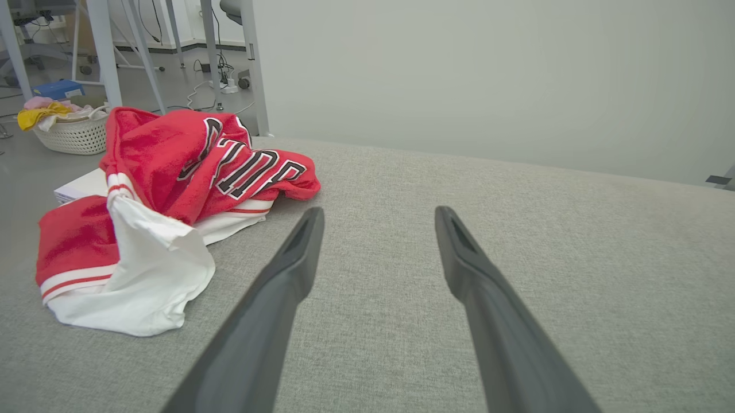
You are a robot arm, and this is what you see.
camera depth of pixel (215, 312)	0.21 meters
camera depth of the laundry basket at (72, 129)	0.95 meters
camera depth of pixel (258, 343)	0.06 meters
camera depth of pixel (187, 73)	2.07 meters
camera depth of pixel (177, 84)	1.87 meters
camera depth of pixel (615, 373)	0.19 meters
